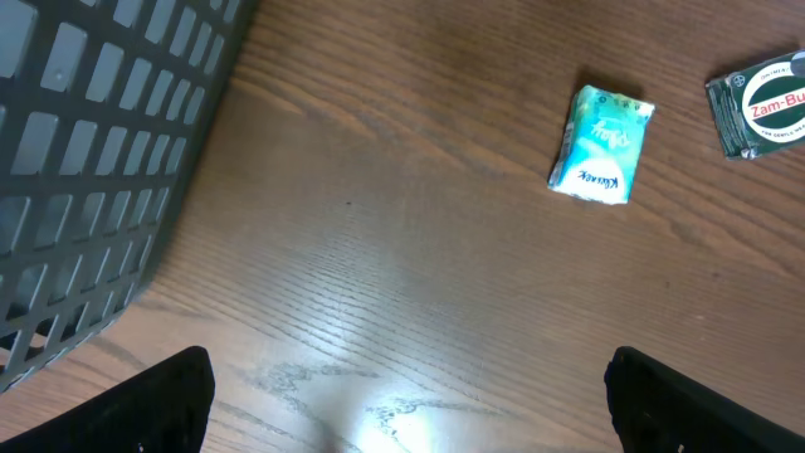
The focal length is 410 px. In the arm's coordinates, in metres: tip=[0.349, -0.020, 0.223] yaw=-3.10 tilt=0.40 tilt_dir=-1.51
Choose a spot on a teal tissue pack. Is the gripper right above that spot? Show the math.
Teal tissue pack: at (605, 131)
Going straight down, the gripper lands at: (407, 252)
Offset right in the picture ≈ 0.137 m
Offset up in the picture ≈ 0.090 m
Picture right, in the arm's axes = (cos(yaw), sin(yaw)) = (cos(-3.10), sin(-3.10)) = (-0.999, -0.042)
Picture up, in the arm's axes = (-sin(yaw), cos(yaw)) = (0.042, -0.999)
Move = offset right × picture right + offset up × picture up = 0.137 × (-0.999, -0.042) + 0.090 × (0.042, -0.999) = (-0.133, -0.096) m
New position = tip + move = (0.349, -0.020) + (-0.133, -0.096) = (0.216, -0.116) m
Length of the move = √((-0.133)² + (-0.096)²) = 0.164 m
Lined up (within 0.02 m)? 0.164 ≥ 0.02, so no
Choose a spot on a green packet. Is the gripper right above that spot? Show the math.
Green packet: at (756, 96)
Going straight down, the gripper lands at: (407, 252)
Offset right in the picture ≈ 0.245 m
Offset up in the picture ≈ 0.117 m
Picture right, in the arm's axes = (cos(yaw), sin(yaw)) = (cos(-3.10), sin(-3.10)) = (-0.999, -0.042)
Picture up, in the arm's axes = (-sin(yaw), cos(yaw)) = (0.042, -0.999)
Move = offset right × picture right + offset up × picture up = 0.245 × (-0.999, -0.042) + 0.117 × (0.042, -0.999) = (-0.240, -0.127) m
New position = tip + move = (0.349, -0.020) + (-0.240, -0.127) = (0.109, -0.147) m
Length of the move = √((-0.240)² + (-0.127)²) = 0.272 m
Lined up (within 0.02 m)? 0.272 ≥ 0.02, so no
